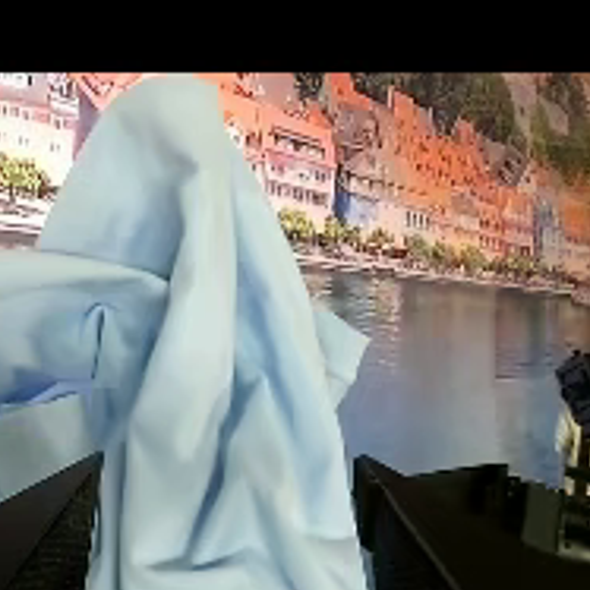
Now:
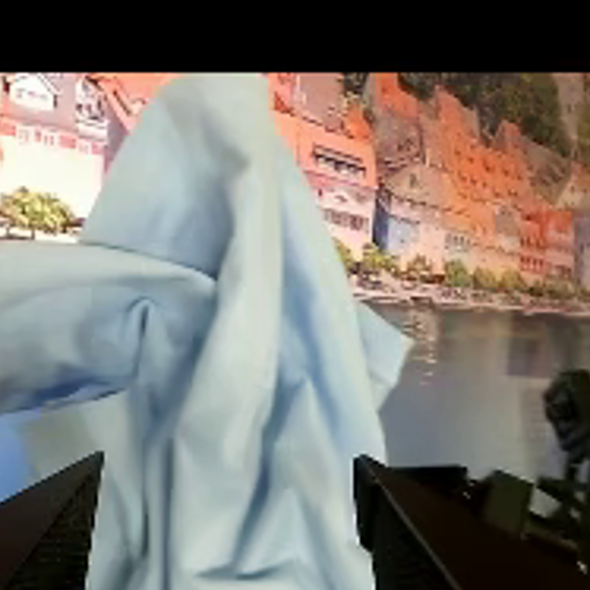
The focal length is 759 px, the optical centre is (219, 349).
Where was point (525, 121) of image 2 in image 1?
[479, 122]
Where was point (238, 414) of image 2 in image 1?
[192, 410]
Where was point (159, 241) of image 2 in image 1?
[113, 246]
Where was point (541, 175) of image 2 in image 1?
[497, 166]
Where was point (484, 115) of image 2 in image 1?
[439, 117]
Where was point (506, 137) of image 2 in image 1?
[460, 135]
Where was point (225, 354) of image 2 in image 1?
[178, 352]
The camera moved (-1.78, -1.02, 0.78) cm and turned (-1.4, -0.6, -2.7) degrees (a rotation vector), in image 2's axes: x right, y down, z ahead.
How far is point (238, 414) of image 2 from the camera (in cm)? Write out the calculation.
Match in image 1: (192, 410)
Lens distortion: small
Corrected for the turn = (192, 410) rotated by (1.4, 0.6, 2.7) degrees = (198, 390)
Disparity in x = 198 - 238 = -40 px
Pixels from centre = 198 - 219 = -21 px
Depth = (focal length * move right - pixels from centre * move ahead) / disparity = (759 * (-1.78) - (-21) * 0.78) / (-40) = (-1351.02 - (-16.38)) / (-40) = -1334.64 / (-40) = 33.4 cm
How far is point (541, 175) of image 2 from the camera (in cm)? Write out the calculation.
Match in image 1: (497, 166)
Lens distortion: small
Corrected for the turn = (497, 166) rotated by (1.4, 0.6, 2.7) degrees = (517, 159)
Disparity in x = 517 - 541 = -24 px
Pixels from centre = 517 - 219 = 298 px
Depth = (focal length * move right - pixels from centre * move ahead) / disparity = (759 * (-1.78) - 298 * 0.78) / (-24) = (-1351.02 - 232.44) / (-24) = -1583.46 / (-24) = 66.0 cm
